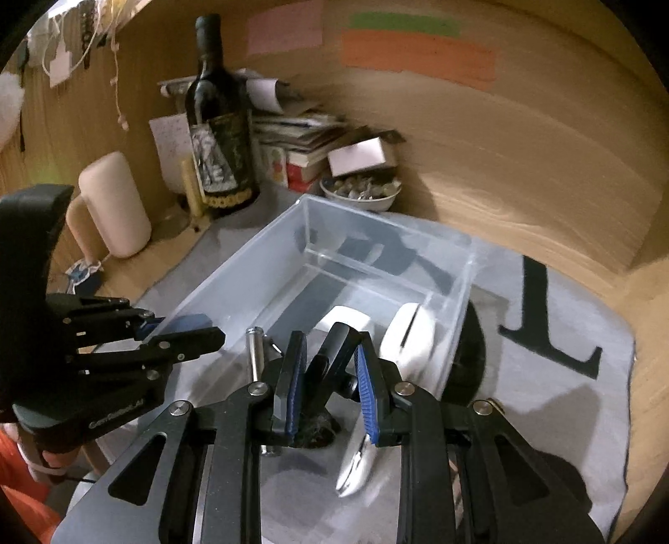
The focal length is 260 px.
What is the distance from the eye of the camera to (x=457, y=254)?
0.606 feet

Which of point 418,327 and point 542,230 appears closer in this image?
point 418,327

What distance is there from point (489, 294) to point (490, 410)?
219 mm

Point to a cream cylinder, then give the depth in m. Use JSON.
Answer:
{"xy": [114, 205], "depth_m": 0.248}

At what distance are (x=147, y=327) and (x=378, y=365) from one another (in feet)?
0.46

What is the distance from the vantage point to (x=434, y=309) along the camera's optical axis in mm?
220

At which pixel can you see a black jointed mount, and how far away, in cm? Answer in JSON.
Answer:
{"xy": [317, 375], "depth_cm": 11.2}

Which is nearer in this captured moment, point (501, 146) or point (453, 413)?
point (453, 413)

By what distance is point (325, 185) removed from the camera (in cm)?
32.2

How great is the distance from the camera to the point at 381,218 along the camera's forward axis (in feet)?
0.67

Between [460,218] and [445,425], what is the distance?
1.132 ft

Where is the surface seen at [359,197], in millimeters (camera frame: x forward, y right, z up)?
(300, 37, 97)

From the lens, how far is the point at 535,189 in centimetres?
24.8

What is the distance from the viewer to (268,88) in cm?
23.0

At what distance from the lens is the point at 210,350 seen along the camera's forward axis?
0.15 metres

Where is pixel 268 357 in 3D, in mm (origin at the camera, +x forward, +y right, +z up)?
(186, -46, -60)

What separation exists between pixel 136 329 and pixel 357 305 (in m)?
0.18

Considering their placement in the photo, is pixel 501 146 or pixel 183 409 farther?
pixel 501 146

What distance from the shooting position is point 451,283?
20.7cm
